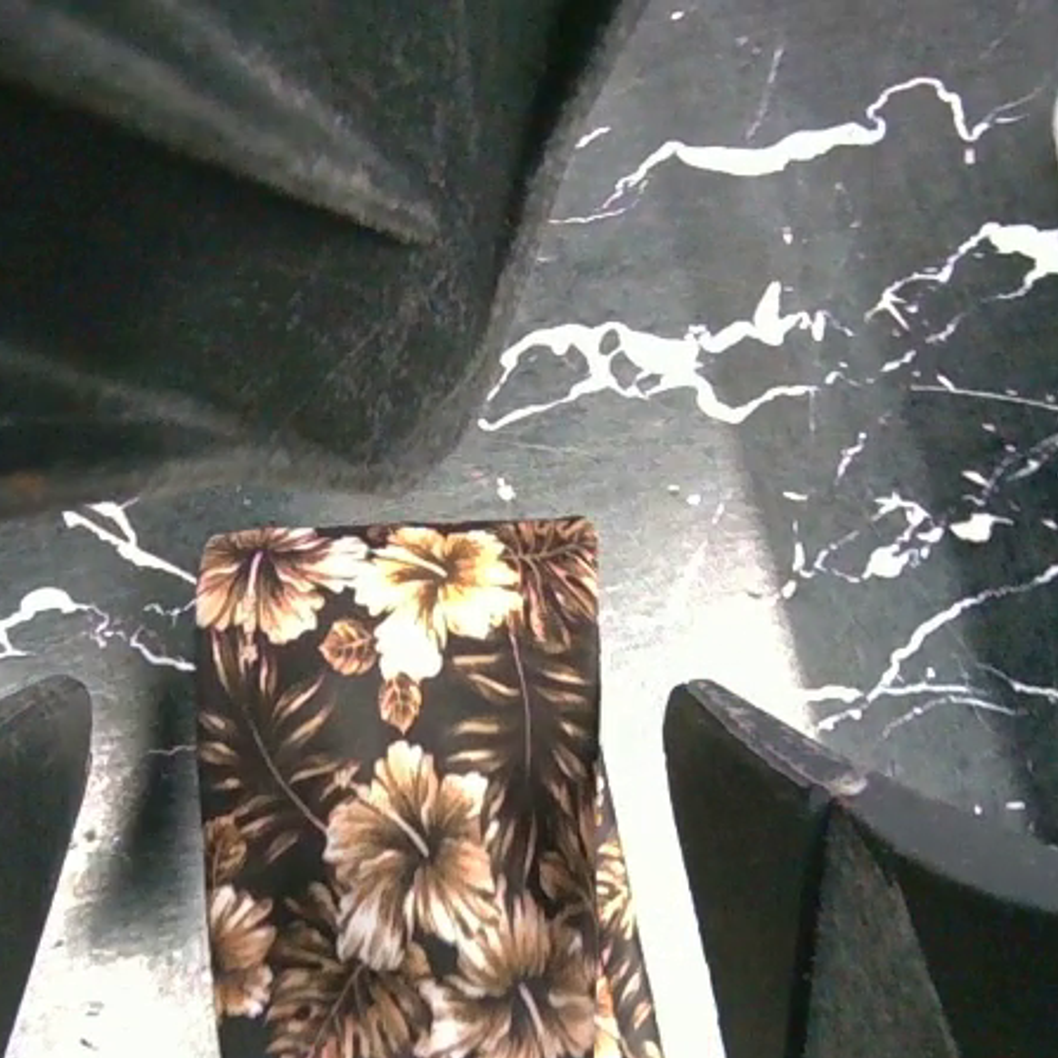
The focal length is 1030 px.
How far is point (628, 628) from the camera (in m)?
0.21
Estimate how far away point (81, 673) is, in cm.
19.5
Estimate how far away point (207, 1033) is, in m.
0.19
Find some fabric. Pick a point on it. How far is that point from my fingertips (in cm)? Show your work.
Where the fingertips would meet: pixel (371, 700), depth ≈ 14.9 cm
Fabric: pixel (434, 1007), depth ≈ 15.1 cm
Forward = object depth − fingertip depth = 15.1 − 14.9 = 0.2 cm
Right of the fingertips ≈ 0.9 cm
Down from the fingertips ≈ 4.6 cm
Straight-line distance = √(forward² + right² + down²) = √(0.2² + 0.9² + 4.6²) = 4.7 cm
